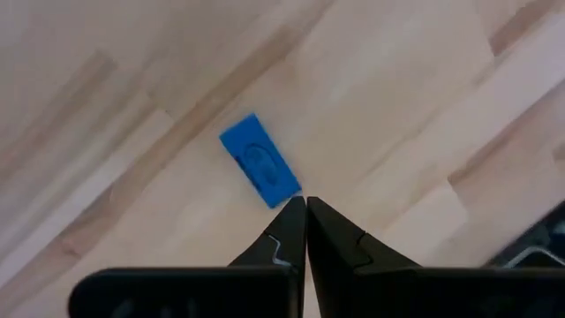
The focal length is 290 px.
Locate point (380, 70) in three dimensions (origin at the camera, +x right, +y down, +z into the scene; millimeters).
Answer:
(48, -45, 141)

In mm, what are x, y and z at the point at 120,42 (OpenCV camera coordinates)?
(-64, -47, 111)

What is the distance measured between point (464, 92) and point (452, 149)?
34mm

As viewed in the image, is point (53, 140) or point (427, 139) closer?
point (53, 140)

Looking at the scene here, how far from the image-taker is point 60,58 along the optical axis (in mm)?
108

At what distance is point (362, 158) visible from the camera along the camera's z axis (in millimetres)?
157

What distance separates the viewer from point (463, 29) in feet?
0.472

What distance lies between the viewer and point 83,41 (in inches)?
4.25

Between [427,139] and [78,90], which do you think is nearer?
[78,90]

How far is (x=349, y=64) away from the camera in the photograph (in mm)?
136

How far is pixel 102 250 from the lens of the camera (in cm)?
14.1

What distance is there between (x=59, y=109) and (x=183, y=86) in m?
0.049

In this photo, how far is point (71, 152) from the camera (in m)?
0.121

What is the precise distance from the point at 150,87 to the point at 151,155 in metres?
0.030

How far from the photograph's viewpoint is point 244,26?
120mm

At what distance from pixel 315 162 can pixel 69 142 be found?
0.369 feet

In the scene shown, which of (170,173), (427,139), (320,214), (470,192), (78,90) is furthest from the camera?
(470,192)

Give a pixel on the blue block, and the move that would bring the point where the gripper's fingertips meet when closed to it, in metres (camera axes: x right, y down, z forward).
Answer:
(260, 172), offset (-0.022, -0.014, 0.032)
